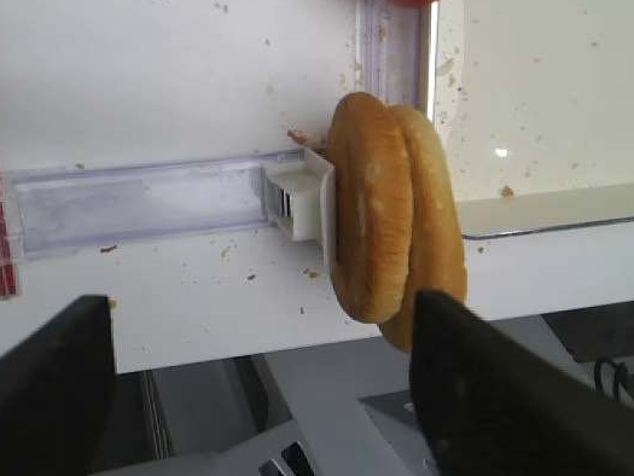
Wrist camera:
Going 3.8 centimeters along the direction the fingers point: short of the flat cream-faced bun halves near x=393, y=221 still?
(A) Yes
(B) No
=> (A)
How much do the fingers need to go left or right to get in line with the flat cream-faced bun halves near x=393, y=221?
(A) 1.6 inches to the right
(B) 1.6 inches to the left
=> (A)
